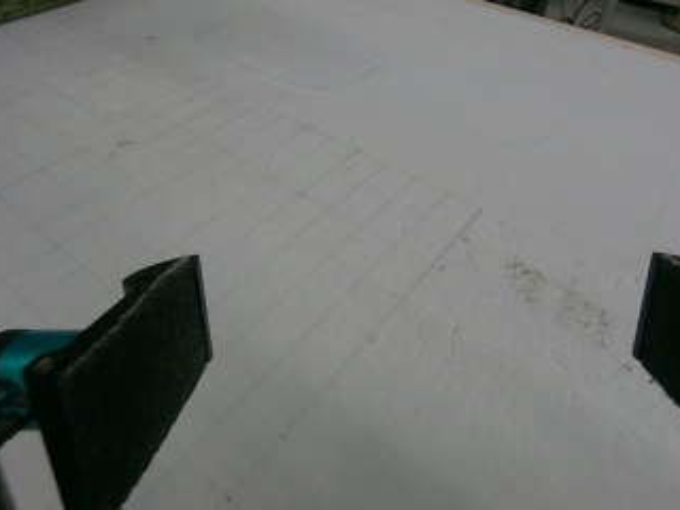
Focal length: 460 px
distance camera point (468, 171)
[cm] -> 24.9 centimeters
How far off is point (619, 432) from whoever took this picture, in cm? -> 15.0 centimeters
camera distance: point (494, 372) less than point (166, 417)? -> No
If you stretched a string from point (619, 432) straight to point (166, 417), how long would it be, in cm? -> 14.7 centimeters
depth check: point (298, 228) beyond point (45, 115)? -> No
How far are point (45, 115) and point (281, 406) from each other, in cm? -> 24.2 centimeters
